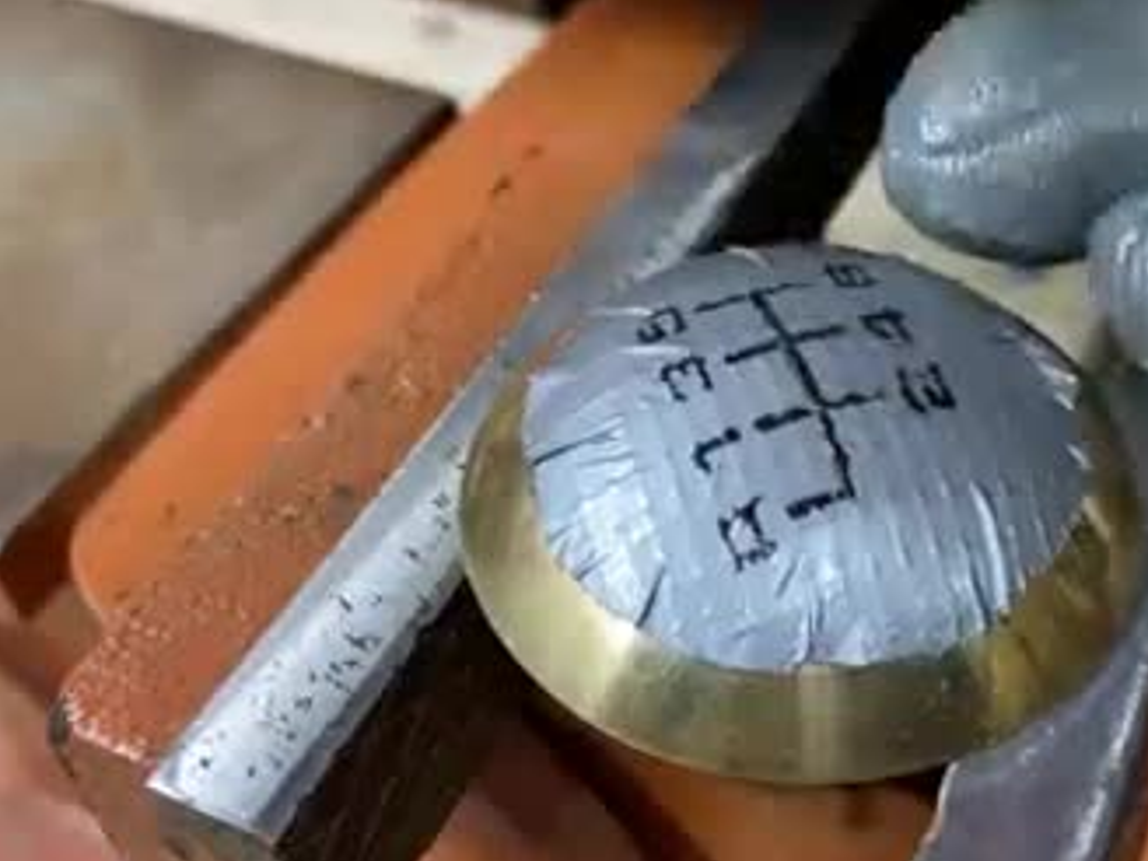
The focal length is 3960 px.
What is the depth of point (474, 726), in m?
0.335
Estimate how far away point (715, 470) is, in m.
0.308
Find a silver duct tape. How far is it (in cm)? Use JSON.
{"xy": [803, 460], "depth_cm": 30.7}
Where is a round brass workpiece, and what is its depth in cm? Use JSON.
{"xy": [806, 691], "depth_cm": 30.3}
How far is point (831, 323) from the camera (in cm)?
31.8
